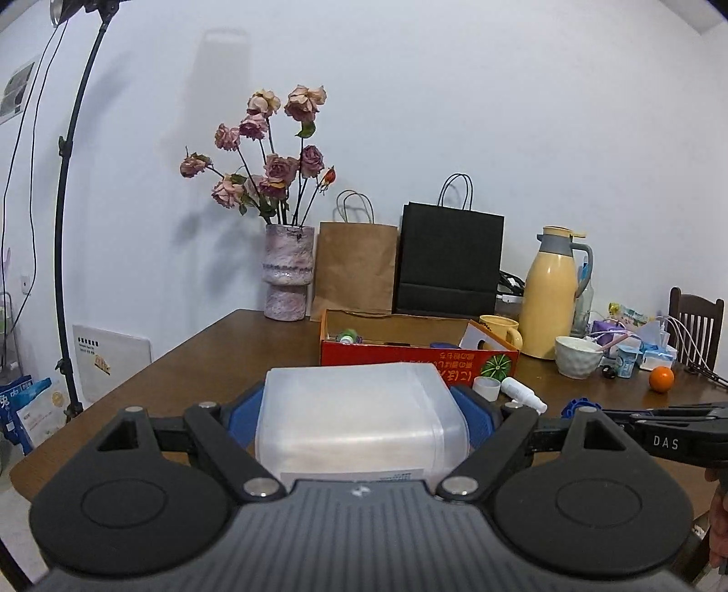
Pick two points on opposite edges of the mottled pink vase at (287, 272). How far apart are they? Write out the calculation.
Physical size ≈ 12.2 cm
Edges: (263, 271), (312, 274)
Size in pixels = √((312 - 263)² + (274 - 271)²) = 49 px
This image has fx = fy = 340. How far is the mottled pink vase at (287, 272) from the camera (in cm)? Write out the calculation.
Depth = focal length · physical size / size in pixels = 340 · 12.2 / 49 = 84.7 cm
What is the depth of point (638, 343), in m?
0.634
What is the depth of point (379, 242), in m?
0.848
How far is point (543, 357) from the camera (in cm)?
70.6
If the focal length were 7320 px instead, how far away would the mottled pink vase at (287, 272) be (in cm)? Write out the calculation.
Depth = focal length · physical size / size in pixels = 7320 · 12.2 / 49 = 1822.5 cm
